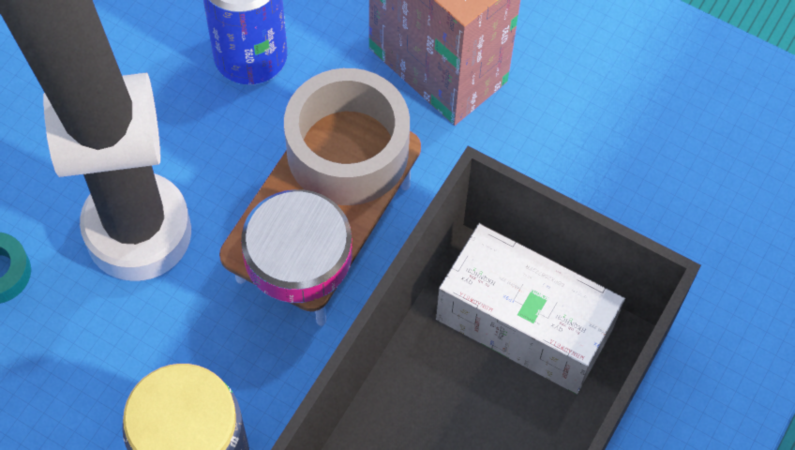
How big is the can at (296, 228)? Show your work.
Real size ≈ 8.8 cm
Endpoints: (296, 189), (296, 302)
Size in the image = 302 − 189 = 113 px
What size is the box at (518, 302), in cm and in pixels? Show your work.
Real size ≈ 13.1 cm
Endpoints: (452, 267), (602, 347)
Size in the image = √((602 − 452)² + (347 − 267)²) = 170 px
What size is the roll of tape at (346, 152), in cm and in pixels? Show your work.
Real size ≈ 10.9 cm
Endpoints: (346, 68), (346, 204)
Size in the image = 204 − 68 = 136 px
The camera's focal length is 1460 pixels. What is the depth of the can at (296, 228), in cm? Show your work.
Distance = focal length × real size ÷ size in the image = 1460 × 8.8 ÷ 113 = 113.7 cm
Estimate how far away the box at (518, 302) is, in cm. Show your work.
Distance = focal length × real size ÷ size in the image = 1460 × 13.1 ÷ 170 = 112.5 cm
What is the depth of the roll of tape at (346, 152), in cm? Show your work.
Distance = focal length × real size ÷ size in the image = 1460 × 10.9 ÷ 136 = 117.0 cm
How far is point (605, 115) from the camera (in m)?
1.288
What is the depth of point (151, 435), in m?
1.040
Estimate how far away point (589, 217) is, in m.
1.109
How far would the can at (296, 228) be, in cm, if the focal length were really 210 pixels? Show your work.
Distance = focal length × real size ÷ size in the image = 210 × 8.8 ÷ 113 = 16.4 cm
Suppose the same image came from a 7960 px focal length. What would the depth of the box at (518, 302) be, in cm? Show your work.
Distance = focal length × real size ÷ size in the image = 7960 × 13.1 ÷ 170 = 613.4 cm
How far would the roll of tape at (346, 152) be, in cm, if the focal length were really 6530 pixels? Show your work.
Distance = focal length × real size ÷ size in the image = 6530 × 10.9 ÷ 136 = 523.4 cm
